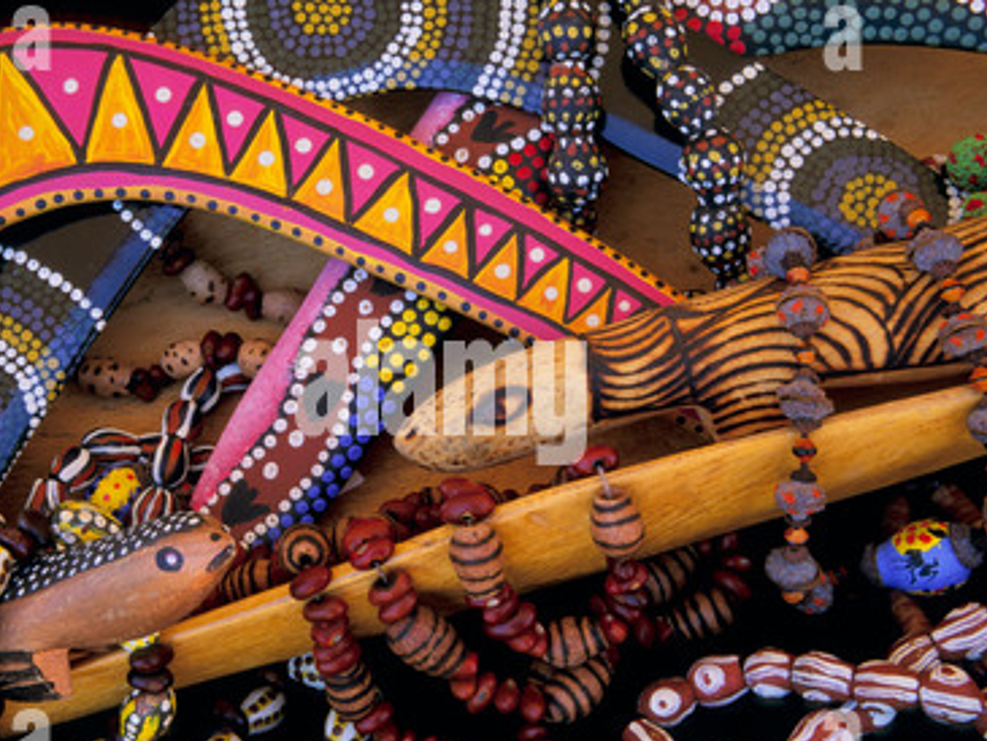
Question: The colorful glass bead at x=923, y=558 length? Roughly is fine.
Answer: 1 inch

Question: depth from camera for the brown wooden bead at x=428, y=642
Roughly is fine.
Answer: 14 inches

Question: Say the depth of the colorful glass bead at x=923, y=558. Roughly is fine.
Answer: 15 inches

